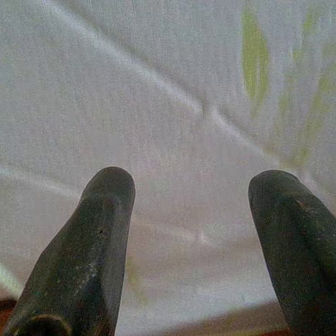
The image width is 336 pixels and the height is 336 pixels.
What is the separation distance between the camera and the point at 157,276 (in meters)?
0.334

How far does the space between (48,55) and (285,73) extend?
0.404 feet

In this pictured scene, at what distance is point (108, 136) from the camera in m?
0.174

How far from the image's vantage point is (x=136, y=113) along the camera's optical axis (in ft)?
0.538

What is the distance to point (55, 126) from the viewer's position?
0.166m

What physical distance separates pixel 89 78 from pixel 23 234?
166mm

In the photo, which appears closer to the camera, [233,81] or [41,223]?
[233,81]

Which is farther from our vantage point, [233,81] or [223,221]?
[223,221]

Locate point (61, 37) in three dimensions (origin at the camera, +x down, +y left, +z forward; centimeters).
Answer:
(-6.1, 4.9, 13.1)

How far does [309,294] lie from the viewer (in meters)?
0.062

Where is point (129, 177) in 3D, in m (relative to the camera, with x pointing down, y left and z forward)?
(0.004, 0.014, 0.102)

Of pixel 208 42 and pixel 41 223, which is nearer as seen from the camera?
pixel 208 42

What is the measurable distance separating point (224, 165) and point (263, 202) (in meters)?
0.112

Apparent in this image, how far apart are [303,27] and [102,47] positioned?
0.321ft

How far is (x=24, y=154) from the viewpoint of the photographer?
0.180 m

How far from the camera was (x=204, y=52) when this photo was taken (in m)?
0.142

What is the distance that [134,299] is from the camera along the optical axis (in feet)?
1.270

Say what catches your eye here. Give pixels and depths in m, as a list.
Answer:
- mattress [177, 90]: 0.156 m
